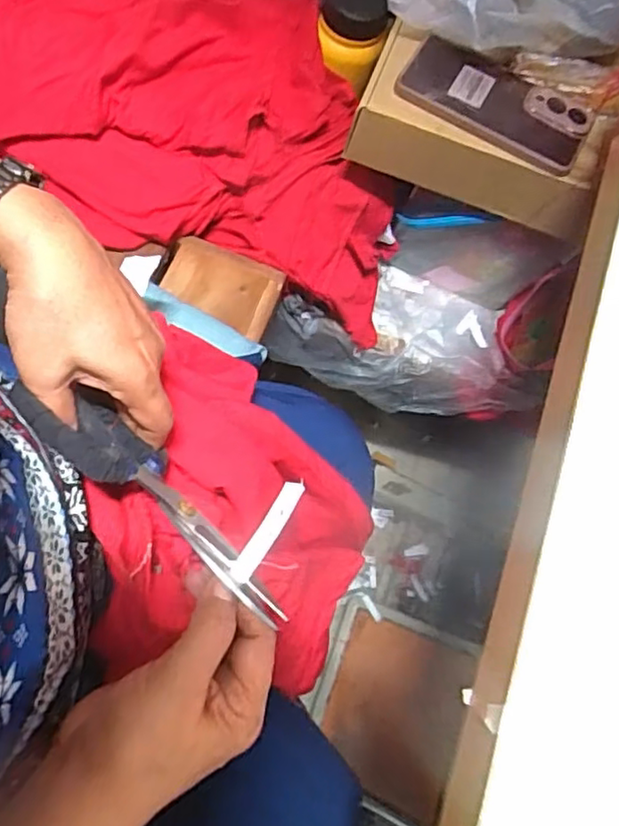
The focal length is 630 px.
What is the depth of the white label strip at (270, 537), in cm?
32.8
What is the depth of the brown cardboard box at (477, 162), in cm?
56.9
